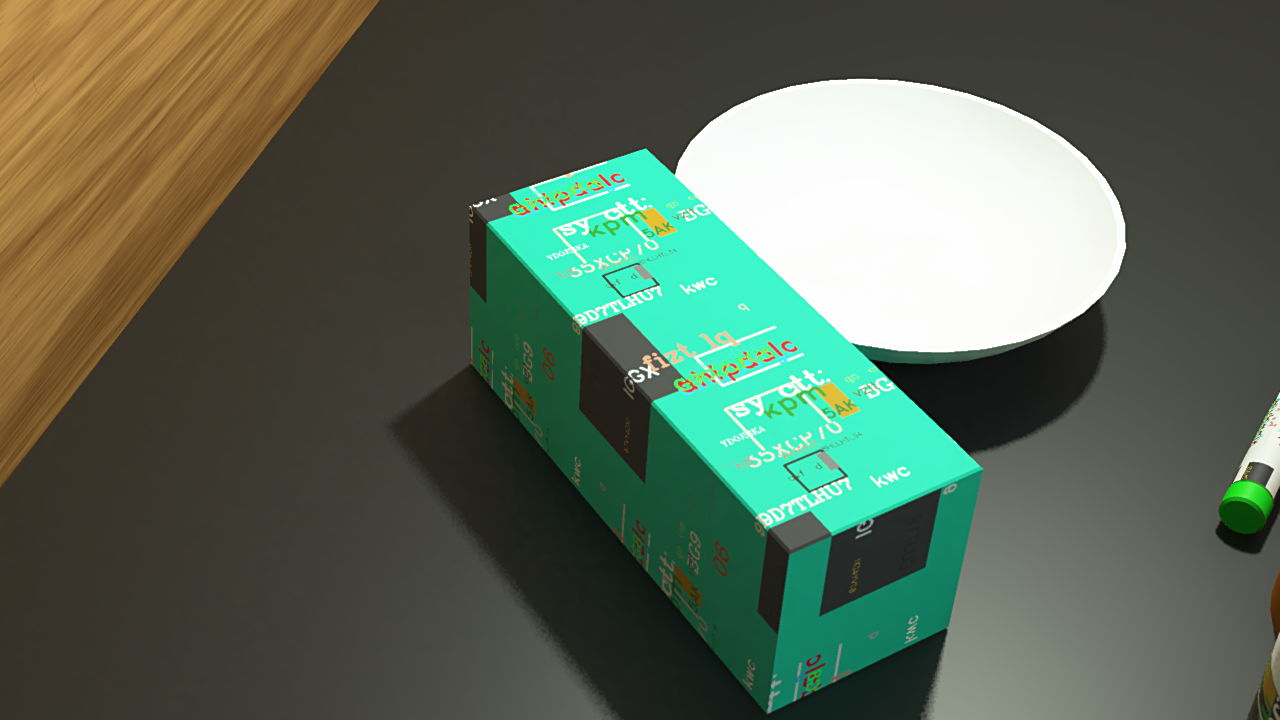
Verify: the box at (719, 425) has smaller depth from the camera than the bowl at (912, 214). -> Yep.
What distance is there between the box at (719, 425) and the bowl at (912, 214)? Answer in a sentence. -> Measured in 3D, the distance from the box at (719, 425) to the bowl at (912, 214) is 9.1 in.
So how far away from us is pixel (105, 66) in this picture? Answer in a sentence. -> The distance between the lens and pixel (105, 66) is 39.8 in.
I want to know how far pixel (103, 686) is from the camera. Answer in a sentence. -> Along the camera's viewing axis, pixel (103, 686) is 24.8 in out.
Measure pixel (520, 478) to pixel (460, 262), straight line. Answer in a sentence. -> Taking depth into account, pixel (520, 478) and pixel (460, 262) are 4.8 in apart.
For this photo, is pixel (460, 262) or pixel (646, 565) closer to the camera? Answer in a sentence. -> The nearer to the camera, of pixel (460, 262) and pixel (646, 565), is pixel (646, 565).
What's the camera depth reading for pixel (752, 535)? Answer in a sentence. -> The range from the camera to pixel (752, 535) is 23.8 in.
What distance is there between pixel (646, 565) and pixel (105, 66)? Answer in a sentence. -> The direct distance between pixel (646, 565) and pixel (105, 66) works out to 18.7 in.
